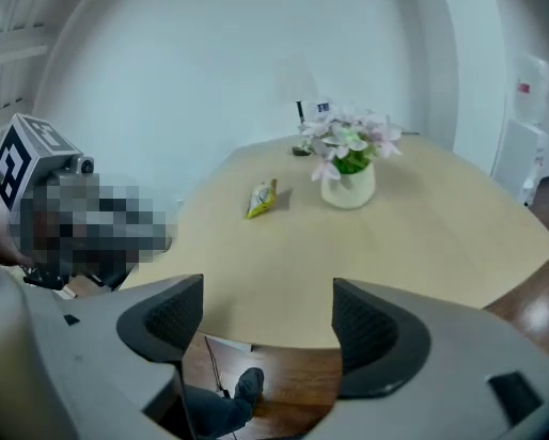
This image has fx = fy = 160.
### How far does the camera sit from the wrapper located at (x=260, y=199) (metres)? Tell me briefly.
Maybe 0.352 m.

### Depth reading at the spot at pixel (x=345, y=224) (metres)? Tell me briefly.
About 0.290 m.

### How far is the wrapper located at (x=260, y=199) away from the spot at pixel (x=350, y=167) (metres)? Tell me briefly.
0.197 m

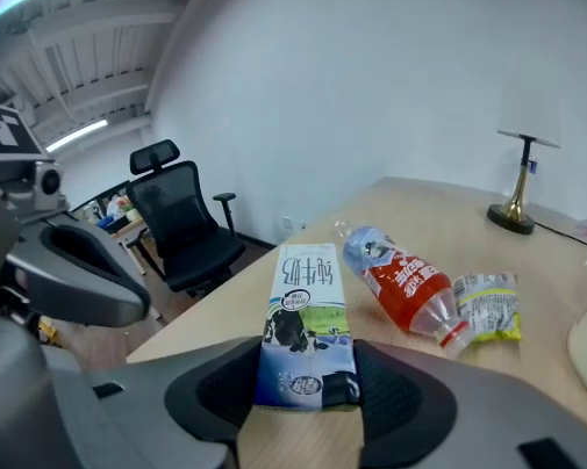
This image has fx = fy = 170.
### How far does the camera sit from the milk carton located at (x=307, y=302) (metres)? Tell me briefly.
Maybe 0.099 m.

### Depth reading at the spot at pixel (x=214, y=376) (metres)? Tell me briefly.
About 0.050 m.

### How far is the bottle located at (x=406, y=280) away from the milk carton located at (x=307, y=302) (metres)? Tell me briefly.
0.090 m

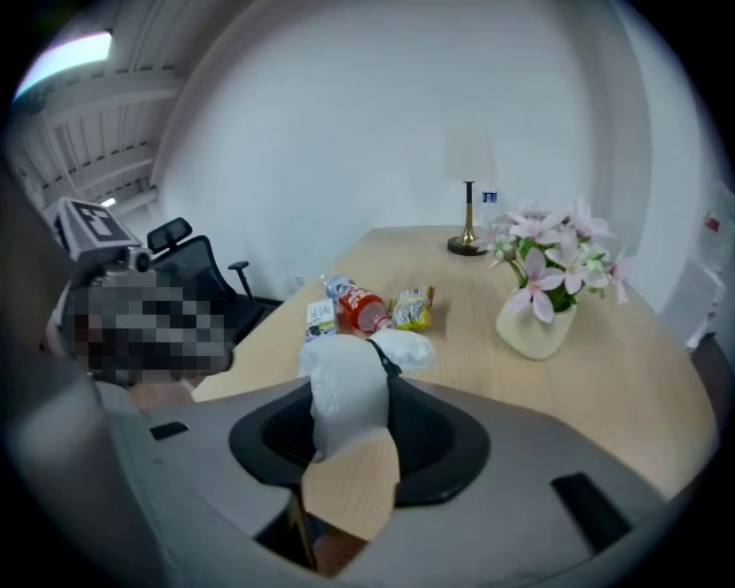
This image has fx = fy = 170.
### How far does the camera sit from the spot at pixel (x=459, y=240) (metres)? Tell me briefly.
Maybe 0.500 m.

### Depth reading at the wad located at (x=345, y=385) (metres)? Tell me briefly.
About 0.090 m.

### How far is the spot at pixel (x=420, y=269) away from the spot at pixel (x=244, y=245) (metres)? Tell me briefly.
1.835 m

